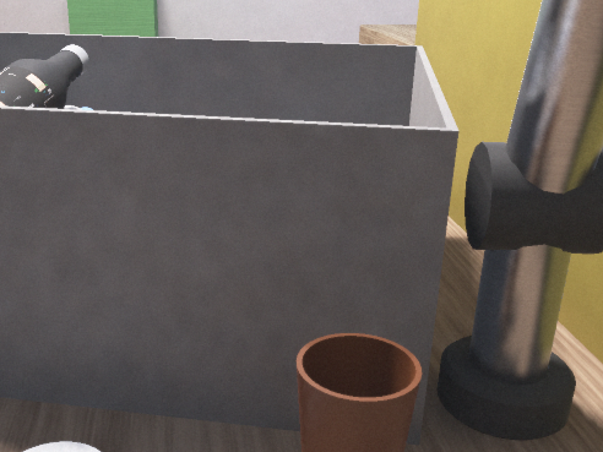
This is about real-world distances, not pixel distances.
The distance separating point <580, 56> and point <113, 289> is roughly 12.5 inches.
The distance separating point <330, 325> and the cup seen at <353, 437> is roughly 4.7 inches.
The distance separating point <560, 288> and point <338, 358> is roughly 6.9 inches.
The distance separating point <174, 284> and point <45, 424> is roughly 5.6 inches.
